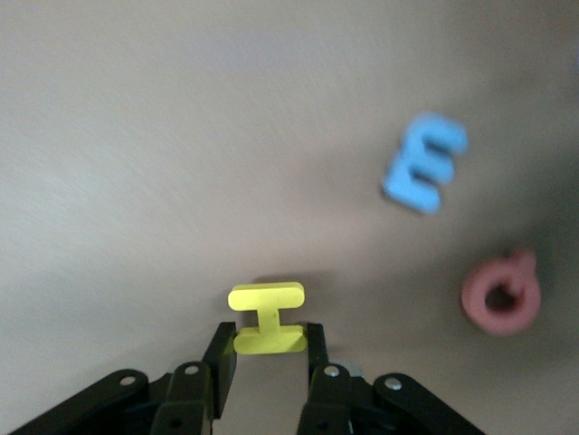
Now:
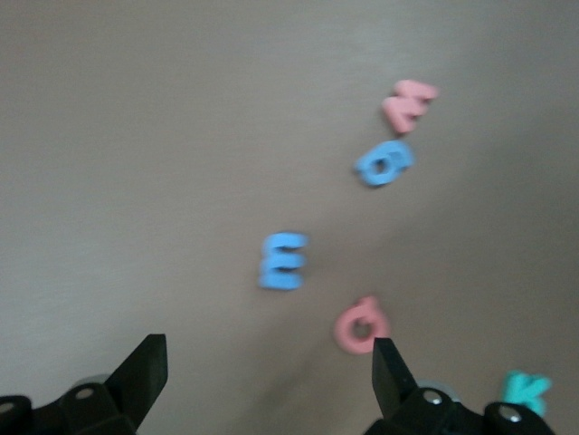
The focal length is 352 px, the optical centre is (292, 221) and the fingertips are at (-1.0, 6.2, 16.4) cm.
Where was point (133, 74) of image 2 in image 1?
out of view
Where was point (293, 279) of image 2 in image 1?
[430, 197]
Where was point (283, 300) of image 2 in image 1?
[410, 226]
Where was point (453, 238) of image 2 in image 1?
out of view
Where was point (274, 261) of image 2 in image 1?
[413, 158]
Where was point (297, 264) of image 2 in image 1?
[441, 174]
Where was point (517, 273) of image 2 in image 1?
out of view
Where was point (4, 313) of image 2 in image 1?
out of view
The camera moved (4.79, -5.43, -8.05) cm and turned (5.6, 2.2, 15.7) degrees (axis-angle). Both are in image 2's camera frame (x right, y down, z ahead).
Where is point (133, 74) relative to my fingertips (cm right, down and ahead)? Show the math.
Same point in image 1: out of view, so can't triangulate
Depth ≈ 23.2 cm
Right of the camera ≈ -10.6 cm
Down from the camera ≈ -9.8 cm
From the fingertips = (right, down, depth) − fingertips = (-10.6, -9.8, 23.2) − (-1.0, 6.2, 16.4) = (-9.6, -16.0, 6.8) cm
Between the fingers? no
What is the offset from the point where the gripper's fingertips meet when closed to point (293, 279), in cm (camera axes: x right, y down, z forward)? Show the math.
Same point in image 1: (430, 197)
Lens distortion: small
Corrected for the turn = (430, 197) rotated by (-5.6, -2.2, -15.7) degrees = (407, 197)
Disparity in x = 407 − 293 = 114 px
Pixels from centre = 407 − 292 = 115 px
Depth = (focal length × move right − pixels from centre × move ahead) ÷ disparity = (352 × 4.79 − 115 × (-8.05)) ÷ 114 = (1686.08 − (-925.75)) ÷ 114 = 2611.83 ÷ 114 = 22.9 cm
Right of the camera = (x − centre x) × depth ÷ focal length = (293 − 292) × 22.9 ÷ 352 = 0.1 cm
Down from the camera = (y − centre y) × depth ÷ focal length = (279 − 221) × 22.9 ÷ 352 = 3.8 cm
From the fingertips = (right, down, depth) − fingertips = (0.1, 3.8, 22.9) − (-1.0, 6.2, 16.4) = (1.1, -2.4, 6.5) cm
Between the fingers? no
